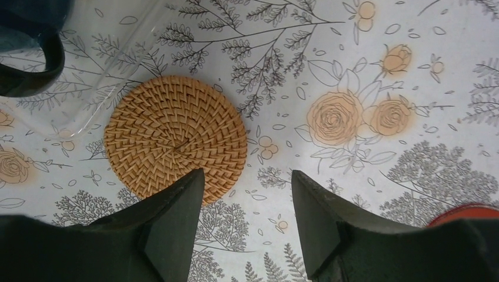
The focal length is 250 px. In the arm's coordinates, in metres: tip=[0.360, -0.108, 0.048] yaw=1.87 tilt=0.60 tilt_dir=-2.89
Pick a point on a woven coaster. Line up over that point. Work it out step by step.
Woven coaster: at (175, 132)
Spot straight below the gripper: (245, 157)
Offset right in the image ≈ -0.049 m
Offset up in the image ≈ 0.018 m
Image right, in the arm's axes = (cos(yaw), sin(yaw)) = (cos(1.87), sin(1.87)) = (-0.295, 0.956)
Image up, in the arm's axes = (-sin(yaw), cos(yaw)) = (-0.956, -0.295)
Move = offset right × image right + offset up × image up = -0.049 × (-0.295, 0.956) + 0.018 × (-0.956, -0.295) = (-0.003, -0.052) m
Goal = tip + move = (0.360, -0.108) + (-0.003, -0.052) = (0.357, -0.160) m
Distance to move = √((-0.003)² + (-0.052)²) = 0.052 m
Lined up before moving (within 0.02 m)? 0.052 ≥ 0.02, so no
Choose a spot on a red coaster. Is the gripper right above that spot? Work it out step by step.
Red coaster: at (472, 211)
Spot straight below the gripper: (245, 157)
Offset right in the image ≈ 0.184 m
Offset up in the image ≈ -0.048 m
Image right, in the arm's axes = (cos(yaw), sin(yaw)) = (cos(1.87), sin(1.87)) = (-0.295, 0.956)
Image up, in the arm's axes = (-sin(yaw), cos(yaw)) = (-0.956, -0.295)
Move = offset right × image right + offset up × image up = 0.184 × (-0.295, 0.956) + (-0.048) × (-0.956, -0.295) = (-0.008, 0.190) m
Goal = tip + move = (0.360, -0.108) + (-0.008, 0.190) = (0.352, 0.082) m
Distance to move = √((-0.008)² + 0.190²) = 0.190 m
Lined up (within 0.02 m)? 0.190 ≥ 0.02, so no
